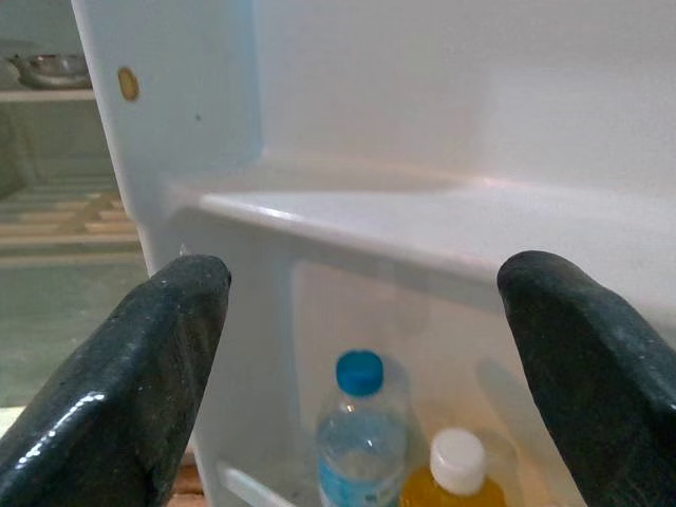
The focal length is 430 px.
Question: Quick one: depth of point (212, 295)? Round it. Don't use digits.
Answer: Nine centimetres

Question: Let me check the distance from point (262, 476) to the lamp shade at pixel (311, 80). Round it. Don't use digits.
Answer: Lamp shade not found

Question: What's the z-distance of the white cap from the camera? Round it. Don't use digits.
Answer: Twenty-two centimetres

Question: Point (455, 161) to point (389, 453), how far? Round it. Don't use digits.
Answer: Eighteen centimetres

